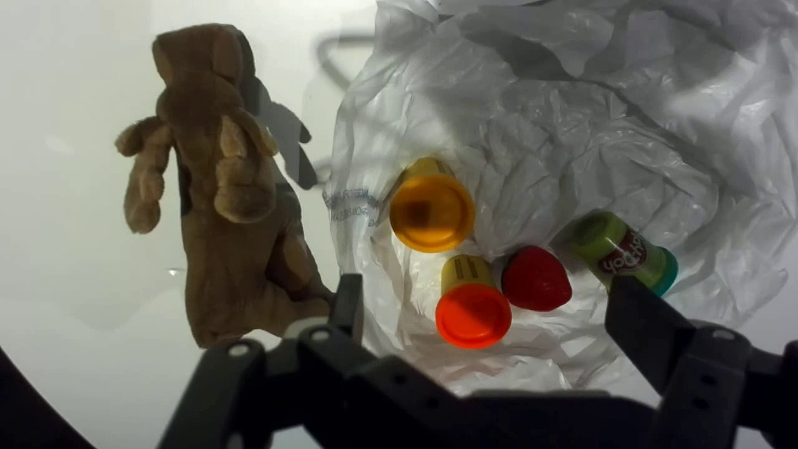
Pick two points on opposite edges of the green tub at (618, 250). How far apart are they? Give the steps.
True size ≈ 4.0 cm
Opposite edges: (602, 283), (637, 232)
Apparent size = sqrt((637 - 602)^2 + (283 - 232)^2) = 62 px
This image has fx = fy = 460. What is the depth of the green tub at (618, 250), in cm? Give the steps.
Depth = focal length * true size / apparent size = 460 * 4.0 / 62 = 29.7 cm
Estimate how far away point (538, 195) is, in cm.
31.5
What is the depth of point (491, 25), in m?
0.236
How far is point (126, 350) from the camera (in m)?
0.410
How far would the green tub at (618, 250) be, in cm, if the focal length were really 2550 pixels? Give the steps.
Depth = focal length * true size / apparent size = 2550 * 4.0 / 62 = 164.5 cm
